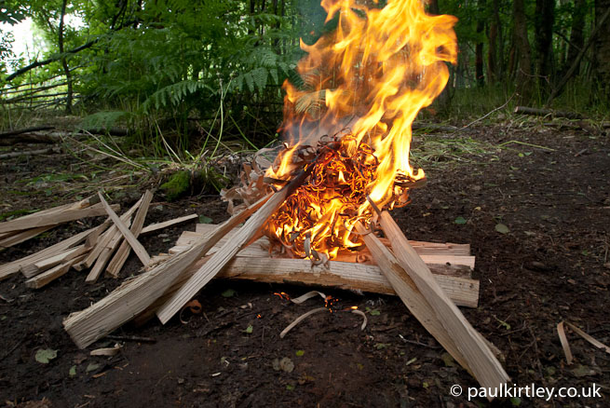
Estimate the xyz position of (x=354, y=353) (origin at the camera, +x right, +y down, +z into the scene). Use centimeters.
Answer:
(18, 55, 137)

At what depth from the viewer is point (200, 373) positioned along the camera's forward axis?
4.29ft

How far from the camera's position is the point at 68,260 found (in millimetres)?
2047

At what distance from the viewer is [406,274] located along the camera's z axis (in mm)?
1555

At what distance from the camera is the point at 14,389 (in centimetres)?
128

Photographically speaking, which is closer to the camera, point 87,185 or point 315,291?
point 315,291

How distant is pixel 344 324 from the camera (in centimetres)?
151

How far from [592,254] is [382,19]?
1798 mm

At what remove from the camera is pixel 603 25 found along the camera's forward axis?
17.6ft

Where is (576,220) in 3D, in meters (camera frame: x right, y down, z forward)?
(1.73, 0.10, 2.35)

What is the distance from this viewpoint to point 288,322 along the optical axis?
1.54 metres

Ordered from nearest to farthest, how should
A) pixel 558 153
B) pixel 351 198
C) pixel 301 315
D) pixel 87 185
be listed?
1. pixel 301 315
2. pixel 351 198
3. pixel 87 185
4. pixel 558 153

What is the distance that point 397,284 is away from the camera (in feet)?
5.11

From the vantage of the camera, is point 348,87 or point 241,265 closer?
point 241,265

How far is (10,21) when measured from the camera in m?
3.63

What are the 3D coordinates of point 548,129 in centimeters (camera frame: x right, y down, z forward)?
(337, -104, 513)

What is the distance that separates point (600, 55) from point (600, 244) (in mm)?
5069

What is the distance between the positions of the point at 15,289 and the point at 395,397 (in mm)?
1913

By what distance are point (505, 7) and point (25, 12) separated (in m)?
11.3

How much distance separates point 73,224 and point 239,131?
2.07 meters

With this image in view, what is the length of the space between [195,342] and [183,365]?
128mm

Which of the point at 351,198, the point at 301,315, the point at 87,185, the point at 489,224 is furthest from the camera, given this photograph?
the point at 87,185
